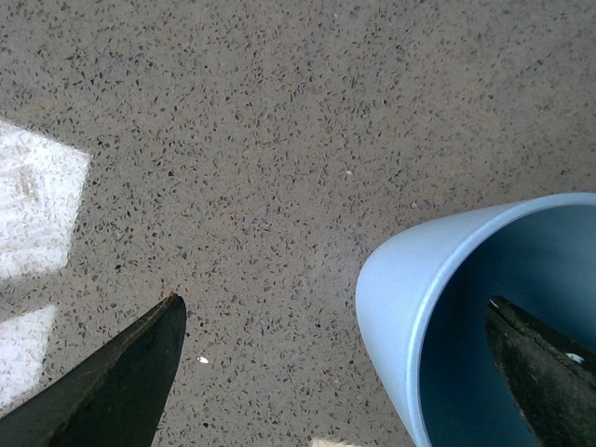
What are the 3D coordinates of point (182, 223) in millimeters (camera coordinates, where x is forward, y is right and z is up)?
(176, -55, 2)

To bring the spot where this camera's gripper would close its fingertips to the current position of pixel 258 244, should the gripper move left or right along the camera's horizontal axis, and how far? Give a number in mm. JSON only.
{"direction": "left", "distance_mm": 28}

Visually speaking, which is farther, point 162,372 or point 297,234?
point 297,234

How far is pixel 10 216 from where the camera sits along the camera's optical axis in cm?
17.1

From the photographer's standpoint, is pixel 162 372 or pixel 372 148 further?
pixel 372 148

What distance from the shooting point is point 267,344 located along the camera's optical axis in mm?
177

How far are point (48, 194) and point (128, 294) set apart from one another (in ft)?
0.197

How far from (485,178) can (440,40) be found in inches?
2.94

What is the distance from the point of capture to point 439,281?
3.09 inches

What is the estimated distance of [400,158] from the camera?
0.185 m

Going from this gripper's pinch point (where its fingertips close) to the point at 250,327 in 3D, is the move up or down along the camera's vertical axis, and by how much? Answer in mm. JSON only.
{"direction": "down", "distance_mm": 26}

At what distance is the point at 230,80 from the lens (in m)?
0.181

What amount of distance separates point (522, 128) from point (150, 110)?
0.188 metres

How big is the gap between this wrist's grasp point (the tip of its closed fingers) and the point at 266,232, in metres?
0.083

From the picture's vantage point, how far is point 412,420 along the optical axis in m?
0.081

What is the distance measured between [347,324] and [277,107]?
0.111m

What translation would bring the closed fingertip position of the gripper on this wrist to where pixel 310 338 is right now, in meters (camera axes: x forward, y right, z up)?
(0.077, -0.003, -0.032)

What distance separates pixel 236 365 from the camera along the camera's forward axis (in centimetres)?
17.5

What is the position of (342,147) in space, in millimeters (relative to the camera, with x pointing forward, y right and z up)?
(183, 22, 40)

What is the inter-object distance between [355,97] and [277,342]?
12.6cm

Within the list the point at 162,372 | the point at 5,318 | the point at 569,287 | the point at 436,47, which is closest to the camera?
the point at 162,372

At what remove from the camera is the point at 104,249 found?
0.568 feet

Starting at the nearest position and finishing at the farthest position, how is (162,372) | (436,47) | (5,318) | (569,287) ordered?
(162,372)
(569,287)
(5,318)
(436,47)

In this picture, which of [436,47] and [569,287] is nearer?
[569,287]

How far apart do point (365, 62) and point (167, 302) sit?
154 mm

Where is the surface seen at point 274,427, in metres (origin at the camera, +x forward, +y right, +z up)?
(0.176, -0.011, -0.095)

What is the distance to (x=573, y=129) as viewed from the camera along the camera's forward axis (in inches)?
7.57
